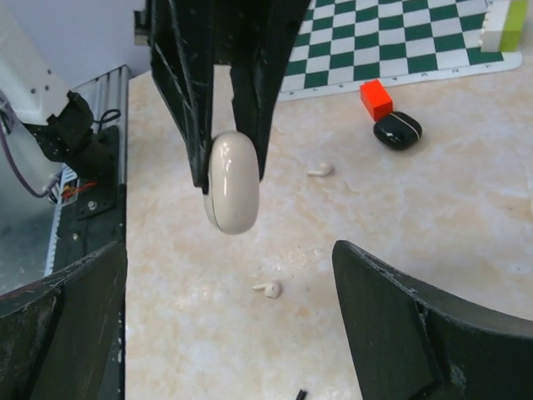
To line up with the orange-red block at pixel (x=377, y=103), the gripper must shift right.
The along-axis distance from the fingertips to the orange-red block at pixel (x=377, y=103) works out to 31.2 cm.
